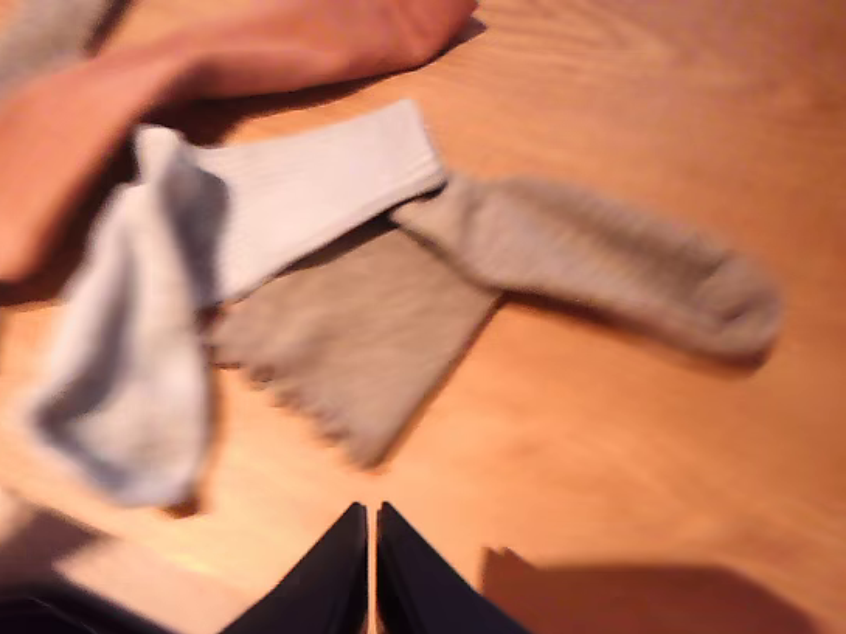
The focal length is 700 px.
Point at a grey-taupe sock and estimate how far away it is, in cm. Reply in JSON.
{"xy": [540, 236], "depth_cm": 26.7}
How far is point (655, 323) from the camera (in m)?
0.272
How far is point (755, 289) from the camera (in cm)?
27.9
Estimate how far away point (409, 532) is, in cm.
11.5
